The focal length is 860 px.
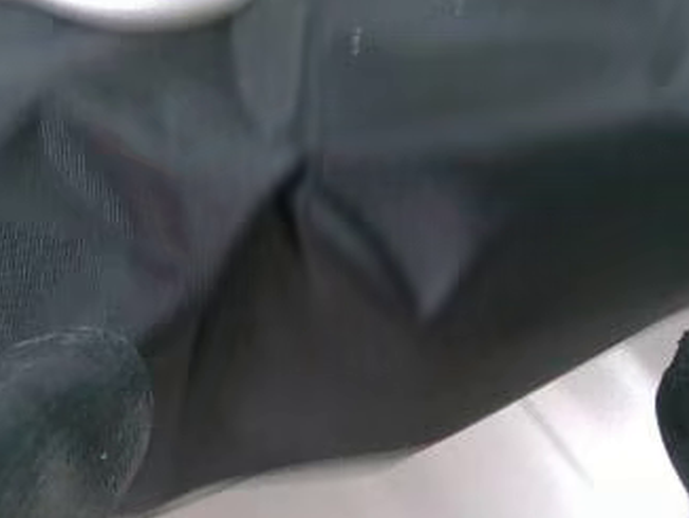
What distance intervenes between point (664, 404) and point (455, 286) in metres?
0.091

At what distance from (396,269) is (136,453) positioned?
0.094 metres

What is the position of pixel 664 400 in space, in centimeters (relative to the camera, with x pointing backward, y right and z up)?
(-10.1, 3.8, -1.7)

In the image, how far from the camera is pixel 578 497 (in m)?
0.938

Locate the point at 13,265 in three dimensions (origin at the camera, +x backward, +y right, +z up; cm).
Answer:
(-15.0, -5.8, -0.1)

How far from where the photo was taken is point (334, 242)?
0.574 ft

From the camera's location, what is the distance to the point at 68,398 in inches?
3.16

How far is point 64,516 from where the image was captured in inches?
2.99

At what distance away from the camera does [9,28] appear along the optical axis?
183 millimetres

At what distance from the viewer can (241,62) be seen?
18.8cm

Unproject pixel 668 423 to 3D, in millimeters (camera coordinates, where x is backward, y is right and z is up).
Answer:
(-99, 38, -19)

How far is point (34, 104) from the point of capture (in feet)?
0.538

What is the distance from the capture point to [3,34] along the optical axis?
18.0 centimetres

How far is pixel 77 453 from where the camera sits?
79 millimetres
